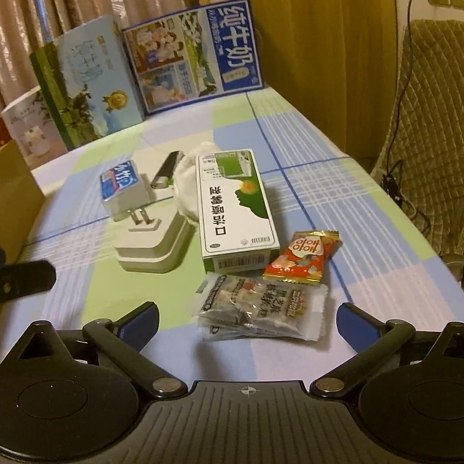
> Horizontal position check: is the white cloth at 183,178 right or left of the red candy packet in the image?
1) right
2) left
2
> Is the 3 inches finger gap wide enough to fit the cardboard box at 237,230?
1) No
2) Yes
2
> In this photo, which way must the white cloth at 183,178 travel vertically to reach the red candy packet: up or down?
1) down
2) up
1
